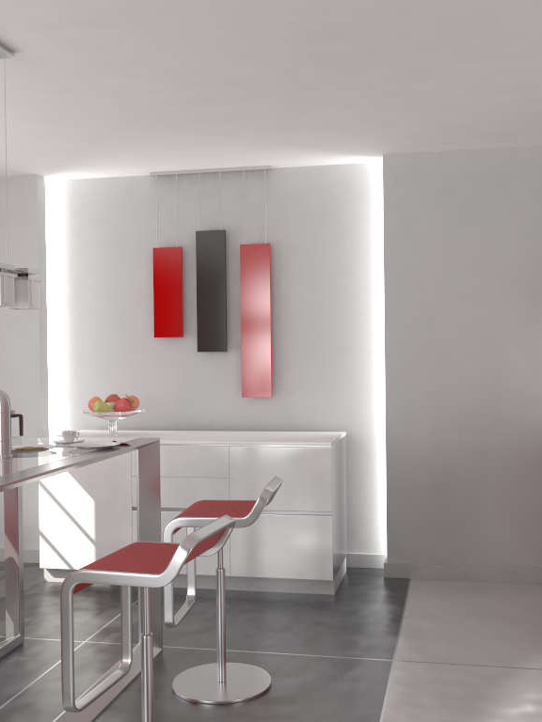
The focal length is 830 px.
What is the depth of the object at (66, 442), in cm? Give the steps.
Edges: (53, 441), (84, 441)
Physical span ≈ 14.0 cm
Span in pixels = 84 - 53 = 31 px
Depth = focal length × physical span / span in pixels = 830 × 14.0 / 31 = 374.8 cm
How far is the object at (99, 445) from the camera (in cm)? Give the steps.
Edges: (71, 444), (120, 445)
Physical span ≈ 20.3 cm
Span in pixels = √((120 - 71)² + (445 - 444)²) = 49 px
Depth = focal length × physical span / span in pixels = 830 × 20.3 / 49 = 343.9 cm
